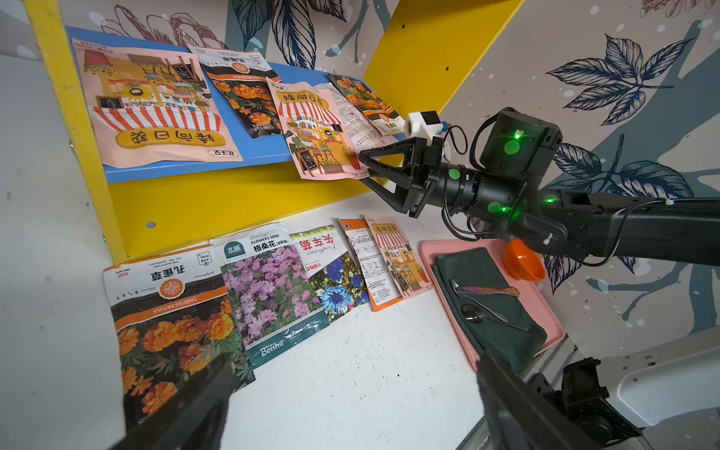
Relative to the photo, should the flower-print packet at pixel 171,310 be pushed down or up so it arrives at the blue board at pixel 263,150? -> Up.
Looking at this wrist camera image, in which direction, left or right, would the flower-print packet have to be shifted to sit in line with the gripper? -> Right.
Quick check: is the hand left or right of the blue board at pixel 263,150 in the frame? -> Right.
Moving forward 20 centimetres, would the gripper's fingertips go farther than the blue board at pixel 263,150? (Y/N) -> N.
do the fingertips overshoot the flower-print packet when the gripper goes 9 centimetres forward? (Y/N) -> N.
